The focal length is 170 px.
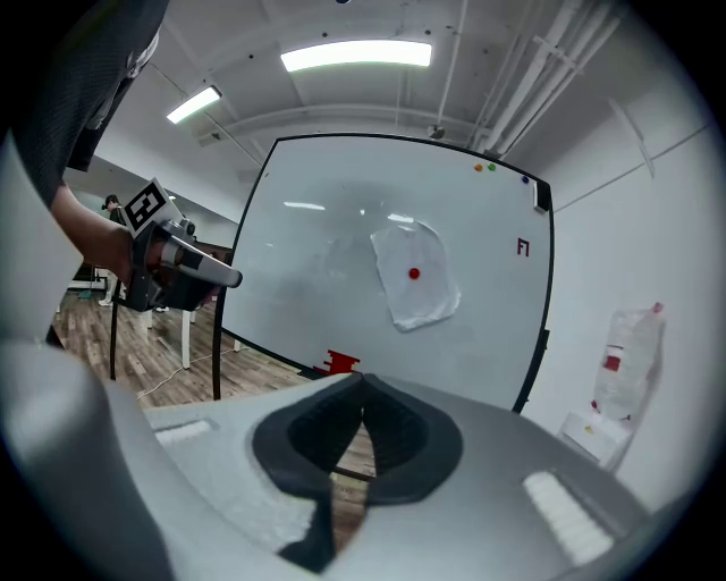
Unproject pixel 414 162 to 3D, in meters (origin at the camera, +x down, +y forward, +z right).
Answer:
(-0.444, 0.510, 0.178)

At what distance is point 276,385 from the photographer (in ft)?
4.96

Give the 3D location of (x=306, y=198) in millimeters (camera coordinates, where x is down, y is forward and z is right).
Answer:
(-331, 564, -207)

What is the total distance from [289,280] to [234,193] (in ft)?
17.16

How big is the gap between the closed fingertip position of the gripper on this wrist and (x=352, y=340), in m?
0.42

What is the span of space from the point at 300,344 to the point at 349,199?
51.7cm

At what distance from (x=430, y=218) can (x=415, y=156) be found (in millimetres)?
258

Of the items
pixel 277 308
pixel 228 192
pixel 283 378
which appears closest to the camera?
pixel 277 308

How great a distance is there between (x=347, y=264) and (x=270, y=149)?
715mm

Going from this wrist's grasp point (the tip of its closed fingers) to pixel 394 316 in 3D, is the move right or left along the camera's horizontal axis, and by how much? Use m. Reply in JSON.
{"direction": "right", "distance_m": 0.095}

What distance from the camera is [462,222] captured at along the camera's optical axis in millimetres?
480

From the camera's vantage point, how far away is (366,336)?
0.51 m

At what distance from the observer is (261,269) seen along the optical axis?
58.0 centimetres

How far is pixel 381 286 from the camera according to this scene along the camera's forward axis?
0.51 meters

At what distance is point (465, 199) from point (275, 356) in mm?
855

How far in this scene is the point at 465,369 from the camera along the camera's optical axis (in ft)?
1.50

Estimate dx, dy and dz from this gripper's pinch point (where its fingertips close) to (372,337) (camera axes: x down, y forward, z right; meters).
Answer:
(0.094, 0.399, 0.033)

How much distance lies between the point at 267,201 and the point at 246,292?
1.217 ft

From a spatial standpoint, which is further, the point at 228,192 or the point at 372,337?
the point at 228,192

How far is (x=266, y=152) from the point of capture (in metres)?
2.90

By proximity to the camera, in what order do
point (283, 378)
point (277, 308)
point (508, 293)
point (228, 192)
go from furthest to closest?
point (228, 192)
point (283, 378)
point (277, 308)
point (508, 293)

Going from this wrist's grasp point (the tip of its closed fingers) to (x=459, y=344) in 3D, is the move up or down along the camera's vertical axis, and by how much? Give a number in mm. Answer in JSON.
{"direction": "down", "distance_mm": 114}

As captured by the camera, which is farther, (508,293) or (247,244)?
(247,244)

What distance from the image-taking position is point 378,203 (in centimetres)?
52.2

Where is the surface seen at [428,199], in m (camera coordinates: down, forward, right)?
(-0.291, 0.499, 0.208)

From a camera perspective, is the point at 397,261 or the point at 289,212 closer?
the point at 397,261

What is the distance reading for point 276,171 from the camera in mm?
598
